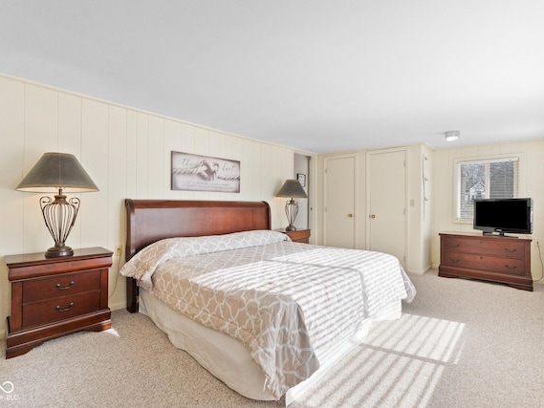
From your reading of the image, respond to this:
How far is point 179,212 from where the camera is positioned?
138 inches

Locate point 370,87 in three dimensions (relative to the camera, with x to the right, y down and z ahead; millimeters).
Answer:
(846, -999, 2514)

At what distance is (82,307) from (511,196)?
5.75m

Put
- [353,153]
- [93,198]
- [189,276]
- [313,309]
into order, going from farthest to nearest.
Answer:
[353,153] → [93,198] → [189,276] → [313,309]

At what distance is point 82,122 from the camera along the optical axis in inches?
115

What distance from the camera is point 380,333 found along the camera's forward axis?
102 inches

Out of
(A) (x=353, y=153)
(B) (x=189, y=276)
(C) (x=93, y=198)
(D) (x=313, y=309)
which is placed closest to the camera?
(D) (x=313, y=309)

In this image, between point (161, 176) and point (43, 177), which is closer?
point (43, 177)

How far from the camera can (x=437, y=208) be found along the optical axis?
17.0 feet

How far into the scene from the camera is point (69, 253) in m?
2.52

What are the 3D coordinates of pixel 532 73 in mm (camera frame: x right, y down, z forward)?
(1950, -982, 2166)

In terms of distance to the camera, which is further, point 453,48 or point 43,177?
point 43,177

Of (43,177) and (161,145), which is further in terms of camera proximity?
(161,145)

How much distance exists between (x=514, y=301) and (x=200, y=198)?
158 inches

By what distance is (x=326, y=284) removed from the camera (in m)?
2.04

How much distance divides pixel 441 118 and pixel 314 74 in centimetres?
190

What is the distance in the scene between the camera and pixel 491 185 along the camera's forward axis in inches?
184

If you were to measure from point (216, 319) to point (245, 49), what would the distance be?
1.78 metres

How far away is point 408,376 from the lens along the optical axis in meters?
1.95

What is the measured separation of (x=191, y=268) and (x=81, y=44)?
173cm

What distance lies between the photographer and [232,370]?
6.04 ft

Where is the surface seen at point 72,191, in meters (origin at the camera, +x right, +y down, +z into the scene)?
(-1.78, -0.11, 2.70)

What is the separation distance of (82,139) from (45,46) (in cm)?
109
